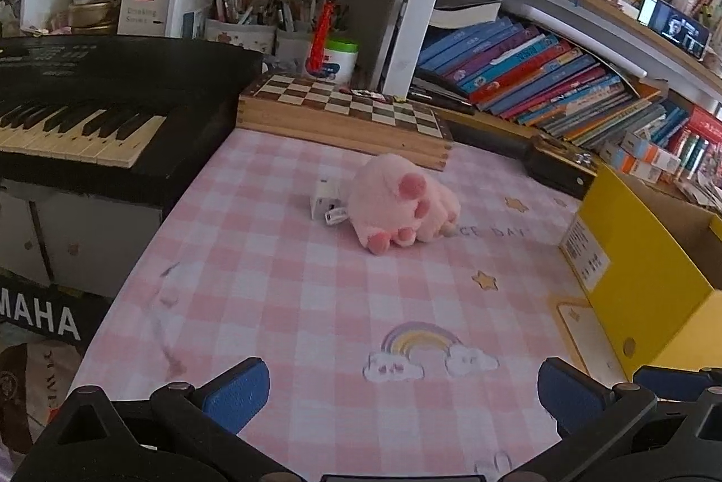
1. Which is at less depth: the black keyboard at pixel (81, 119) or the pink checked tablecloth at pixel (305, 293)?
The pink checked tablecloth is in front.
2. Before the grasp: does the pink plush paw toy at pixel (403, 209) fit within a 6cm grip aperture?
no
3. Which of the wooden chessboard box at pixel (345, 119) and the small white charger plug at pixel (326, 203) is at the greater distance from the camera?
The wooden chessboard box is deeper.
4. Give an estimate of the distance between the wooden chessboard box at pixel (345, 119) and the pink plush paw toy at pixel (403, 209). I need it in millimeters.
About 216mm, straight-line.
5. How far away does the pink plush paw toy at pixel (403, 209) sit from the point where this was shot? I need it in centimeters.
Roughly 34.8cm.
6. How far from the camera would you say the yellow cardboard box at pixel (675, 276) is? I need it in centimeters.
29.6cm or so.
